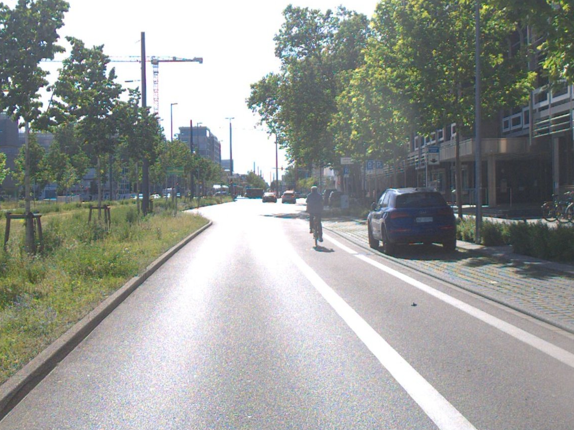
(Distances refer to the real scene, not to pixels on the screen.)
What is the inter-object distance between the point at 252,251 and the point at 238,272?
253 inches

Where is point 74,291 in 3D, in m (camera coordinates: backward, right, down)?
(-12.32, -3.26, 1.13)

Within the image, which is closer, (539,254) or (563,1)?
(563,1)

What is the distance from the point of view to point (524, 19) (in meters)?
16.8

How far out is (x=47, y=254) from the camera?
1566cm

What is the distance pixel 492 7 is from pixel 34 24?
9.16 metres

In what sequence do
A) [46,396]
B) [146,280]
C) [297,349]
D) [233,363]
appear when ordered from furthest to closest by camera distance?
[146,280] → [297,349] → [233,363] → [46,396]

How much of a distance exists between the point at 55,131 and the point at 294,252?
9.27 metres

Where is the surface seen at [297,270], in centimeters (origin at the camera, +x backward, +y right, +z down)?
(-1749, 23, 114)

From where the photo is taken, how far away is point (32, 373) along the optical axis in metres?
6.65

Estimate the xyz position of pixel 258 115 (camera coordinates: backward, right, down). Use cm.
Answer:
(-7468, -267, -872)

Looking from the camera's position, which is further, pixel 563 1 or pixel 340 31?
pixel 340 31

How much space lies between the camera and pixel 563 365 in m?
7.78

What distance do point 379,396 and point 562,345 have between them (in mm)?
3130

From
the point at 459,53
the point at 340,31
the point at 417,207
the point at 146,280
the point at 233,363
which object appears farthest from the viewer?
the point at 340,31

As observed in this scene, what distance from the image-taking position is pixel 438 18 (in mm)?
25529

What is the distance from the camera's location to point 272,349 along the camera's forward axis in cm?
844

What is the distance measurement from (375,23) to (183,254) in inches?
790

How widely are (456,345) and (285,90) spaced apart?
6159 cm

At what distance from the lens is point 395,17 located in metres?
25.4

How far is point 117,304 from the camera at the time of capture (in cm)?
1096

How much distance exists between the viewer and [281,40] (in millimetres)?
69299

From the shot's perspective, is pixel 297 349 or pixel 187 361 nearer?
pixel 187 361
